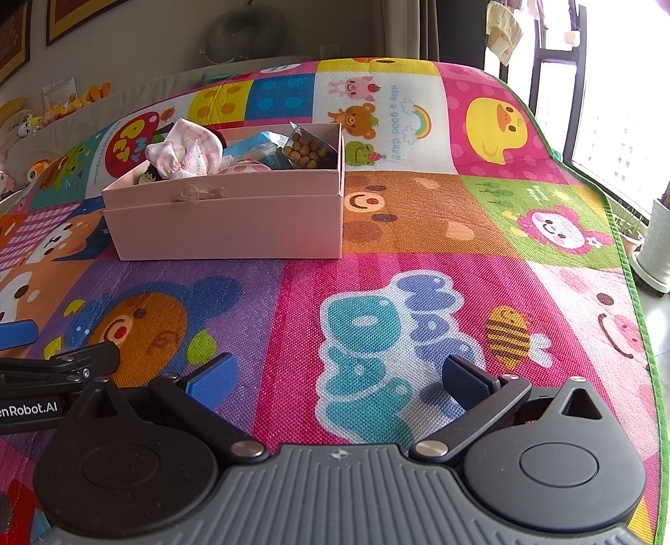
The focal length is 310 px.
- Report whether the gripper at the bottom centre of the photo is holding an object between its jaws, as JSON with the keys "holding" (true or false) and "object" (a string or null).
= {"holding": false, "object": null}
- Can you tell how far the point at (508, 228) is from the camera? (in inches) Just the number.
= 11.3
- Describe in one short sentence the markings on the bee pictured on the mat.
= The bee has dark stripes across its yellow body.
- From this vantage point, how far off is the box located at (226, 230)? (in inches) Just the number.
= 8.4
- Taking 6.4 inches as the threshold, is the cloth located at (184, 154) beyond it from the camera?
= yep
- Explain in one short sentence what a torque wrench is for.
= A torque wrench tightens a bolt or nut to a chosen amount of turning force.
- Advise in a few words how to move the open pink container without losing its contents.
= Keep it level and upright.
